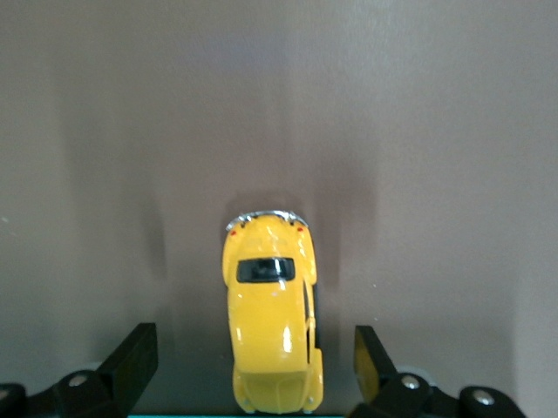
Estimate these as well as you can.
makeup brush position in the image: not found
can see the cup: no
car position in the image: (273, 322)
